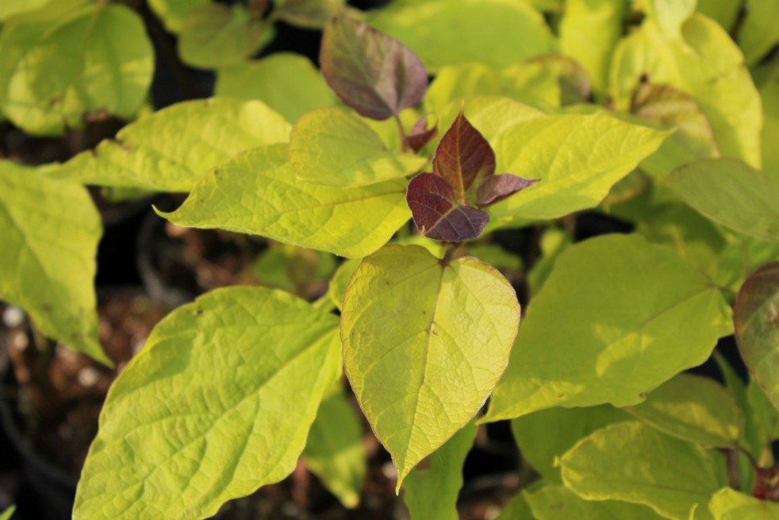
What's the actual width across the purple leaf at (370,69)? 3.6 cm
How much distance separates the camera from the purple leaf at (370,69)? 54.1 cm
